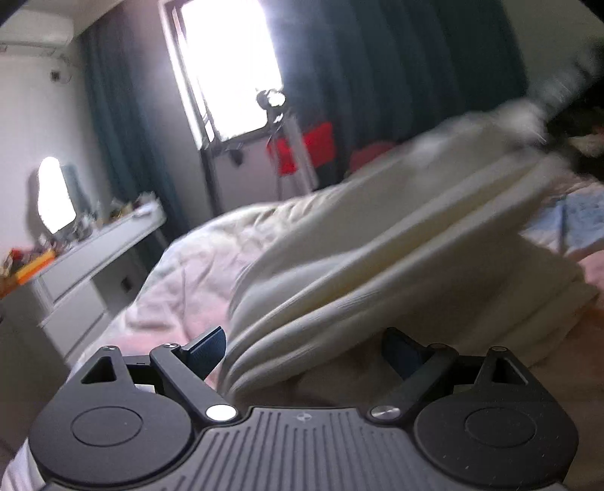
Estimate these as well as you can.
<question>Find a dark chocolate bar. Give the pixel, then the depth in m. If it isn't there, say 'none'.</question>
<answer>none</answer>
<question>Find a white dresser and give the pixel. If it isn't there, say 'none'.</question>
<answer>(87, 260)</answer>
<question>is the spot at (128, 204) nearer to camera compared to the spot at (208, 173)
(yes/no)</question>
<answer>no</answer>
